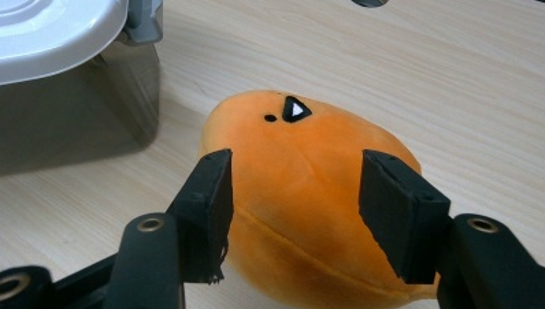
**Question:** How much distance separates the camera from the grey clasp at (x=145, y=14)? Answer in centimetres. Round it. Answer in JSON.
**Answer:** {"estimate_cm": 18}

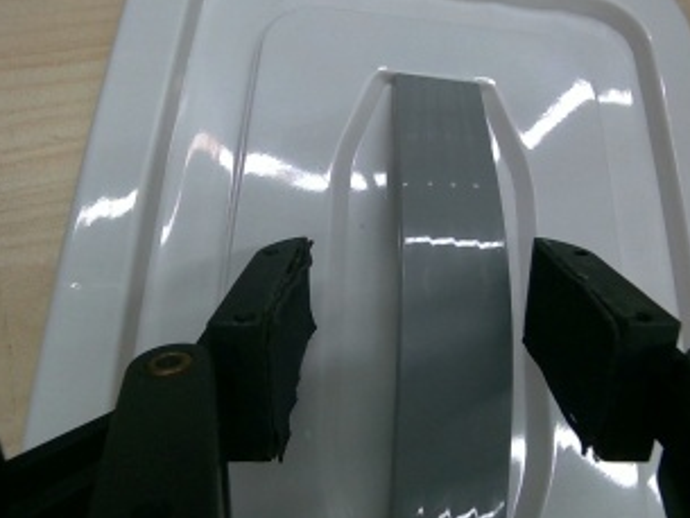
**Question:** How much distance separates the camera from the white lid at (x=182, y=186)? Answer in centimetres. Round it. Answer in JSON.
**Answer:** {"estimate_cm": 13}

